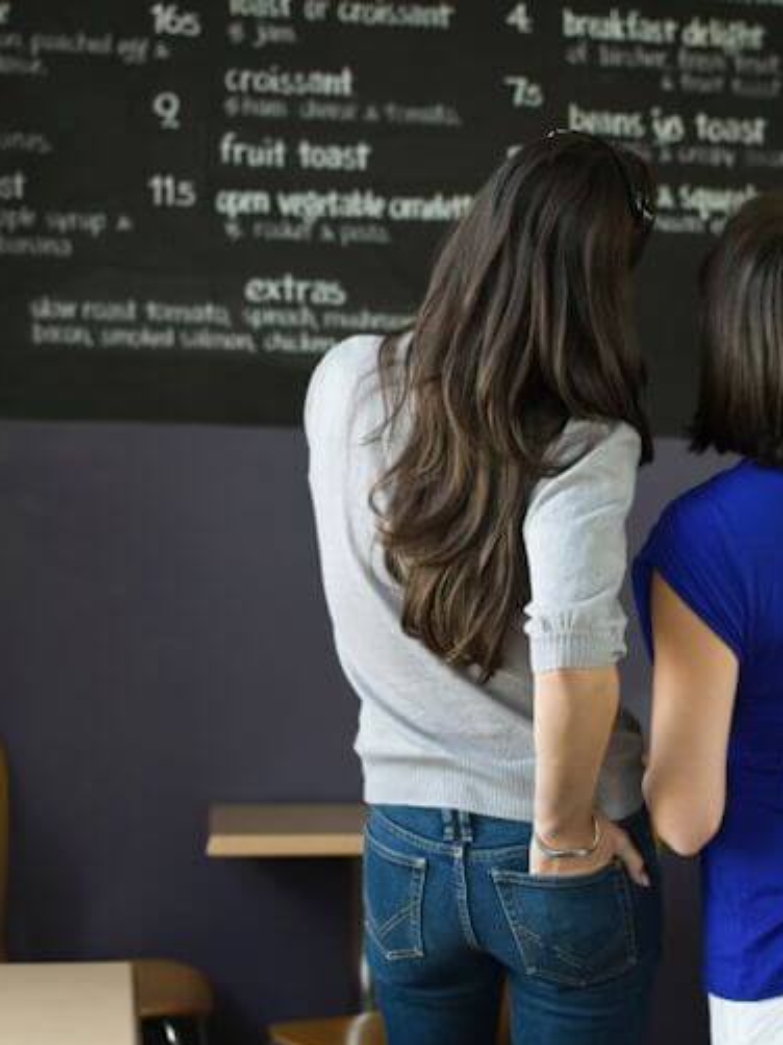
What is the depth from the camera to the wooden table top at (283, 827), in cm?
349.4
